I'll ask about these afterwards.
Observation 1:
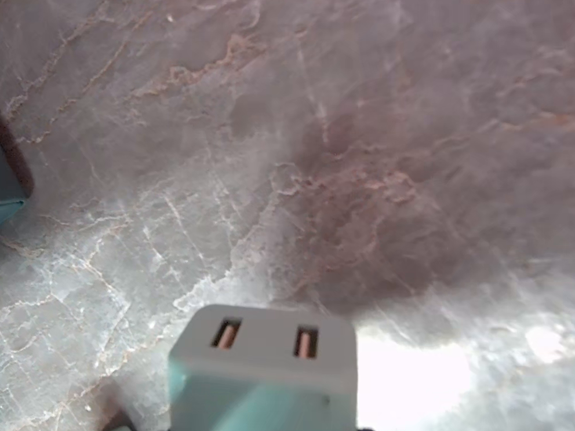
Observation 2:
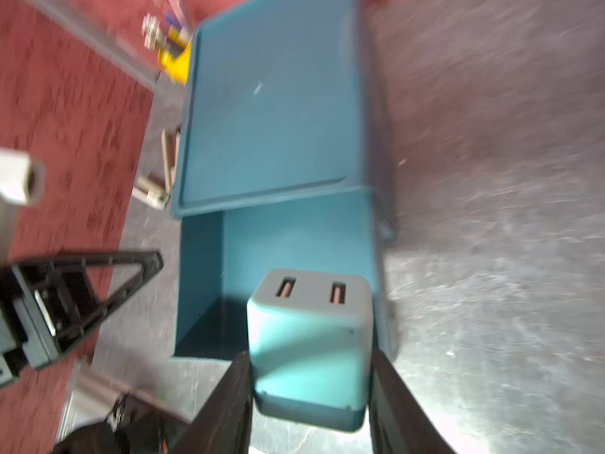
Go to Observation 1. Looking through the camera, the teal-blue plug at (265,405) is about 7.7cm away.
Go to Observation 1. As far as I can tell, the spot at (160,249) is 14.9cm from the camera.
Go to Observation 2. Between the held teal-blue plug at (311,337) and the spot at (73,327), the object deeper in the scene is the spot at (73,327).
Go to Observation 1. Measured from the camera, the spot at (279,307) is 14.2cm away.
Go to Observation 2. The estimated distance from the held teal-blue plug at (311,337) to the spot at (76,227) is 77.0cm.
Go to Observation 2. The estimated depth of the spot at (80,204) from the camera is 62.7cm.
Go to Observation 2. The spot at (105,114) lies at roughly 66.5cm from the camera.
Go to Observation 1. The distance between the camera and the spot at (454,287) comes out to 12.8cm.
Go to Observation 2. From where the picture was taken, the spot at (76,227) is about 62.1cm away.
